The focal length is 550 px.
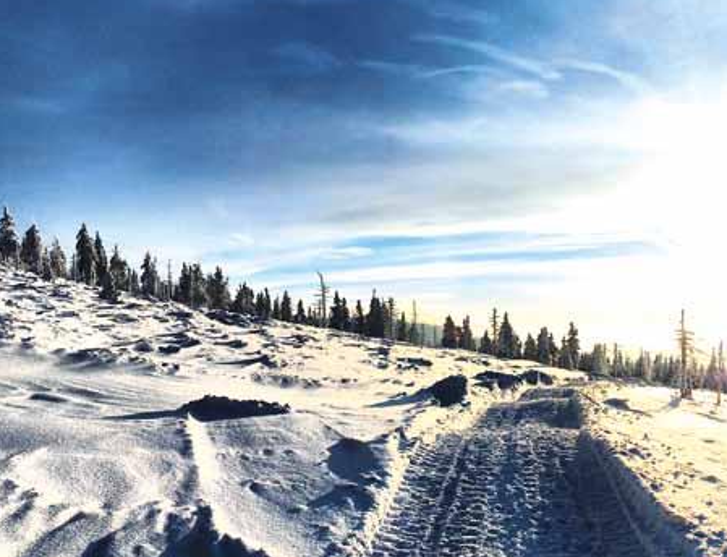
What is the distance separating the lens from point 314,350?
52.2 meters

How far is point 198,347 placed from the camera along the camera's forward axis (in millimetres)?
42117

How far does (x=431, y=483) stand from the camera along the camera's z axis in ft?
38.4

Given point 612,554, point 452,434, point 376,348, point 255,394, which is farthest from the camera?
point 376,348

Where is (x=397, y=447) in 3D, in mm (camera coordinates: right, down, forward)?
(928, 4579, 14672)

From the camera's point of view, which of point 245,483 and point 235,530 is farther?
point 245,483

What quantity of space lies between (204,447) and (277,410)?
4.43m

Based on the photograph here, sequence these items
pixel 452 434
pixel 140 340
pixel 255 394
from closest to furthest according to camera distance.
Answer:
1. pixel 452 434
2. pixel 255 394
3. pixel 140 340

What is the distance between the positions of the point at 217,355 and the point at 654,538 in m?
34.6

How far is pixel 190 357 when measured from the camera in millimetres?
37665

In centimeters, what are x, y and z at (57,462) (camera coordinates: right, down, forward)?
(-550, 334, 1013)

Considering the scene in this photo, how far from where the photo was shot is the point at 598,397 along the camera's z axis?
30982 millimetres

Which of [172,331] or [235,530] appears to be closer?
[235,530]

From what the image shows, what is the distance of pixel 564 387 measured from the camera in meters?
38.7

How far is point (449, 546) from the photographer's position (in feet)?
27.0

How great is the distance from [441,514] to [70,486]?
623 centimetres

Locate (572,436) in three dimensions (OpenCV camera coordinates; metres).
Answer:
(6.49, 4.93, 16.68)

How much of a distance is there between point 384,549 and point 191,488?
373 centimetres

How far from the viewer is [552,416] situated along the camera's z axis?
2122 centimetres

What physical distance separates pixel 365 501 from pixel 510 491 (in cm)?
297

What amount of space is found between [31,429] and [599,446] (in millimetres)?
13798

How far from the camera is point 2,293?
52.8 m

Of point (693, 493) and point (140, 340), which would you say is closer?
point (693, 493)
